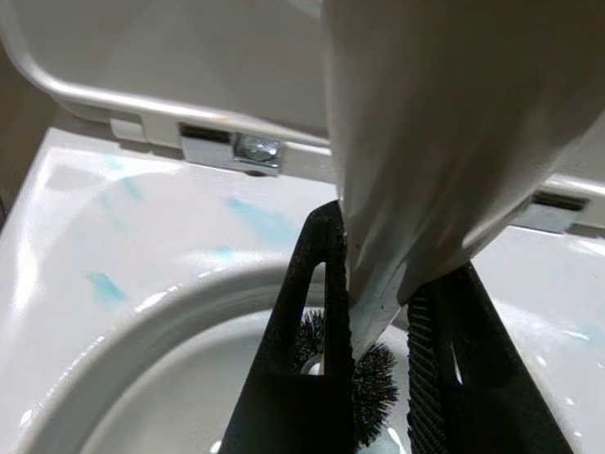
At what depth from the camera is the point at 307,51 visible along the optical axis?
0.797 feet

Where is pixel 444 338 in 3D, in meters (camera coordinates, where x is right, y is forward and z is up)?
(0.024, 0.087, -0.019)

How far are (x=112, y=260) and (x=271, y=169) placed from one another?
0.10 metres

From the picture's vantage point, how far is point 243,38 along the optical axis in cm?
24.4

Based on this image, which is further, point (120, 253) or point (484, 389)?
point (120, 253)

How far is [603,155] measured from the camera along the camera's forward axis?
0.26 meters

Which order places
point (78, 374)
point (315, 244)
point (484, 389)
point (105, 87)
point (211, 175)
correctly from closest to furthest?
point (484, 389), point (315, 244), point (78, 374), point (105, 87), point (211, 175)

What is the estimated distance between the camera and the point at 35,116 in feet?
2.52

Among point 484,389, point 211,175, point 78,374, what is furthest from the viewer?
point 211,175

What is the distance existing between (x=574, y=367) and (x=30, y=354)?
277 millimetres

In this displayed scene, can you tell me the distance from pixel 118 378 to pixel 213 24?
0.19 meters

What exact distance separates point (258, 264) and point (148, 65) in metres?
0.12

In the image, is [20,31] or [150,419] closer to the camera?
[20,31]

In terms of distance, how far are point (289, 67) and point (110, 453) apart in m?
0.25

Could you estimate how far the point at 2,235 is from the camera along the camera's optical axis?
0.29 metres

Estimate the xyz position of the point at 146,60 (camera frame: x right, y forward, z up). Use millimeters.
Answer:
(-77, 266, 83)

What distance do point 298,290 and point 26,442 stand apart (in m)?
0.21

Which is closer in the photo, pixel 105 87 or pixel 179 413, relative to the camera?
pixel 105 87

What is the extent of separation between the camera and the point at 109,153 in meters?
0.32

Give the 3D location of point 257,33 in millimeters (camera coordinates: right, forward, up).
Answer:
(-20, 240, 87)

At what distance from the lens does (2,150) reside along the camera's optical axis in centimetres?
71.2

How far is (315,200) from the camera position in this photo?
308 mm

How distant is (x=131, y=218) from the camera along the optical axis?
29.7cm
